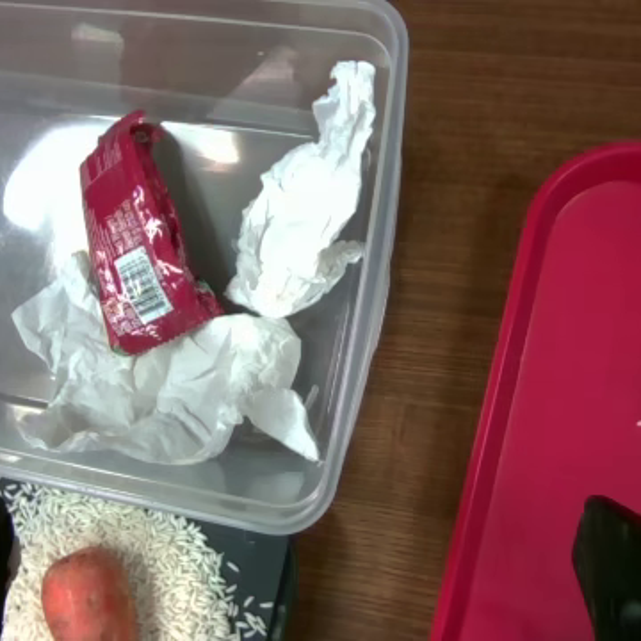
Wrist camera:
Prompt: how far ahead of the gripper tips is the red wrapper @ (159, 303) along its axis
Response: 169 mm

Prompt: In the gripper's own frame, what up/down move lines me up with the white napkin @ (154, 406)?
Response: 79 mm down

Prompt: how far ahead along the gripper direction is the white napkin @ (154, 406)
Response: 150 mm

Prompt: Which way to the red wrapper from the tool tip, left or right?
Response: left

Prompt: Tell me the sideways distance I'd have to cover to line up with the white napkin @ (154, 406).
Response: 66 mm left

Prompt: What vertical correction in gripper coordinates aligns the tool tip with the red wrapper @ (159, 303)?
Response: 36 mm down

